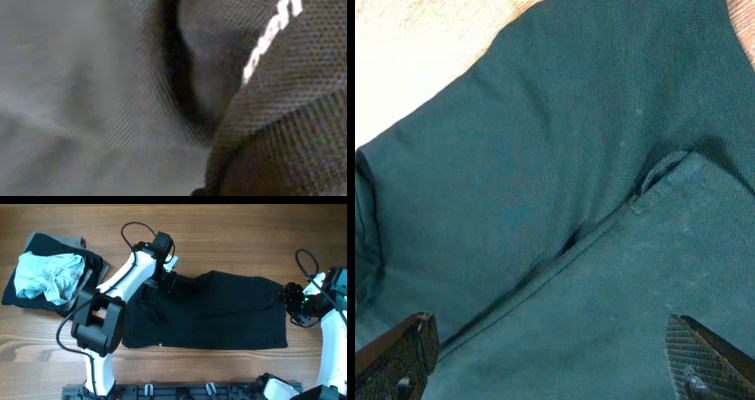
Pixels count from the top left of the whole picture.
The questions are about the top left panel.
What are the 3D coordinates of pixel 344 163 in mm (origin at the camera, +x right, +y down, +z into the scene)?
(36, 14, 90)

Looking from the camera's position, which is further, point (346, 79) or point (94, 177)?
point (94, 177)

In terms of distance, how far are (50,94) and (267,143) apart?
6.7cm

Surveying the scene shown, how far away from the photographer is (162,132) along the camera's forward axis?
0.457 ft

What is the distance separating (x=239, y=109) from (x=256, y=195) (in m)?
0.02

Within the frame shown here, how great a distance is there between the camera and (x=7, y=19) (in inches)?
4.85

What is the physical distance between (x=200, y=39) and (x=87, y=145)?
4.8 centimetres

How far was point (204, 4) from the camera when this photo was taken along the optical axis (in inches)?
4.84

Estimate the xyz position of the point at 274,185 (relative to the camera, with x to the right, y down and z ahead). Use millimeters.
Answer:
(21, 18, 91)

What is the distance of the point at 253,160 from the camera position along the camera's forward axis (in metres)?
0.10

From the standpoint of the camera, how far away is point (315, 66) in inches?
3.85

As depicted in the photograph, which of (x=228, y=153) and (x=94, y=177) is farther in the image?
(x=94, y=177)

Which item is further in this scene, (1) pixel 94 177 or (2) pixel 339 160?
(1) pixel 94 177

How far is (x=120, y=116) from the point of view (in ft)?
0.45

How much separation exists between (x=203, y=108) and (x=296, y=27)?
0.04 metres

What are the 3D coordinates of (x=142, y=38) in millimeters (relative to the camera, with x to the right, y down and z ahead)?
(-9, -18, 128)

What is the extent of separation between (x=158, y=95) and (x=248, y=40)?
0.03 metres

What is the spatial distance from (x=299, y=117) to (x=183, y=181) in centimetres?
6.2

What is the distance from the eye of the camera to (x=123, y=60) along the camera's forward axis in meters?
0.13

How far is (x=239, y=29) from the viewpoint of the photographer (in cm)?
12.3

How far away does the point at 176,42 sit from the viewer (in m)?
0.13
